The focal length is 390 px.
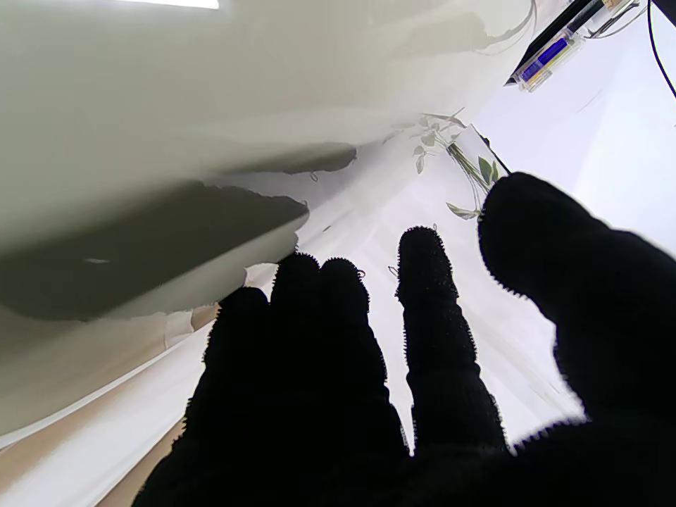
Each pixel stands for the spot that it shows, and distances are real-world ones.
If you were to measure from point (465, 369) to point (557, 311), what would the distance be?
0.140 ft

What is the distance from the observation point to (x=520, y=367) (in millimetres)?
710

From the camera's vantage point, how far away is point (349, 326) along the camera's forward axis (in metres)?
0.105

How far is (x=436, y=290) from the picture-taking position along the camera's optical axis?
11.3 cm

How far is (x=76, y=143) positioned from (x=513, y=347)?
2.623ft

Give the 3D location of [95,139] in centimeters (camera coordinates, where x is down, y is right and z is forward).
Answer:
(-1.9, -4.1, 6.6)

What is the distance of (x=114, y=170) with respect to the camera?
2.85 inches

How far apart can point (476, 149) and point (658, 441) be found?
4.153 feet

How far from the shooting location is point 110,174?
0.072 m

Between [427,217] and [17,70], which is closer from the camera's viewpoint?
[17,70]

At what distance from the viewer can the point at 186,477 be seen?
0.074 metres

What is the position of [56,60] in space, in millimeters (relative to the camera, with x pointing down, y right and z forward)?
(-27, -39, 54)

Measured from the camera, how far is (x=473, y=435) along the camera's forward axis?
89 millimetres

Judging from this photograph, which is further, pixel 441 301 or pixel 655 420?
pixel 441 301

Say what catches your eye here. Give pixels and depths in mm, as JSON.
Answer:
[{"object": "lid", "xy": [69, 105], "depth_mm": 59}]

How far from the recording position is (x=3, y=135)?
0.184 ft

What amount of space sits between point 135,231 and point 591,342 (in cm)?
9.1

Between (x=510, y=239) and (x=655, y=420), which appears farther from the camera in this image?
(x=510, y=239)
